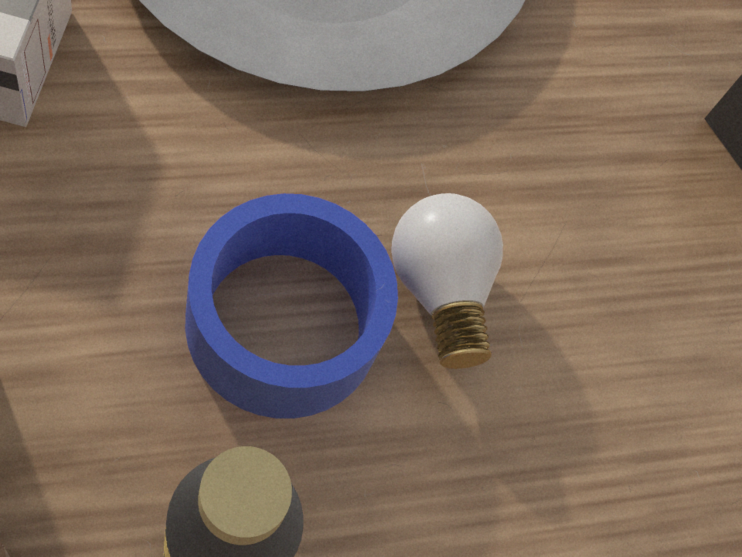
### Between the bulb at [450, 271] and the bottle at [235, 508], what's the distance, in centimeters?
20.7 cm.

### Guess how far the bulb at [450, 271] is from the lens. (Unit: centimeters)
54.2 cm.

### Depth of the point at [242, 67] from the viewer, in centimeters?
59.8 cm.

